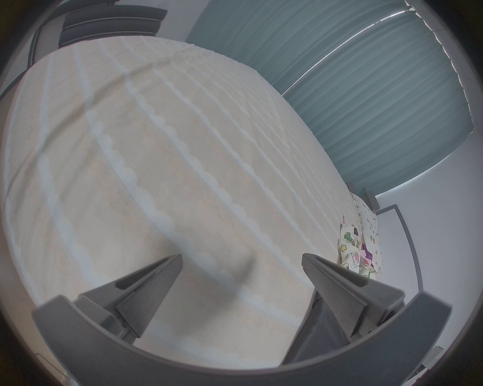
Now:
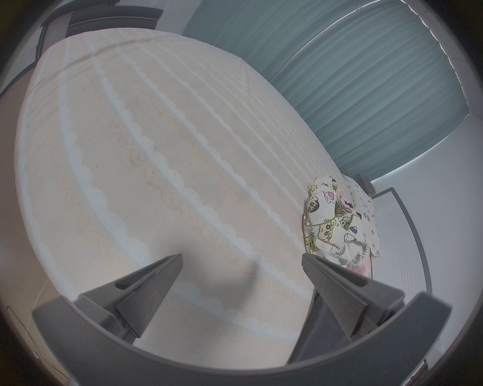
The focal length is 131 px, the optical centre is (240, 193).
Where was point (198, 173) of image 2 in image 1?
[292, 299]
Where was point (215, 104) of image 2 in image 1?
[281, 193]
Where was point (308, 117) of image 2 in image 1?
[320, 133]
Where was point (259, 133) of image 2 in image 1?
[310, 209]
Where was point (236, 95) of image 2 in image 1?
[285, 155]
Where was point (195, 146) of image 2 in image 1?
[286, 274]
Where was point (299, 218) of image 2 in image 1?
hidden
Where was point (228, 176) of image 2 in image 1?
[305, 285]
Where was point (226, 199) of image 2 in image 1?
[305, 304]
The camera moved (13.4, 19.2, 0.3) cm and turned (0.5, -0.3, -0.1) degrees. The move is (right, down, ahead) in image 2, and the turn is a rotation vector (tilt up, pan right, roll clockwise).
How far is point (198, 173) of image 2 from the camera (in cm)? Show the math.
Same point in image 1: (292, 299)
Lens distortion: too large to triangulate
Depth by eye ~ 15.6 cm
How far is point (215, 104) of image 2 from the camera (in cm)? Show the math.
Same point in image 1: (281, 193)
Lens distortion: too large to triangulate
Depth by eye ~ 24.4 cm
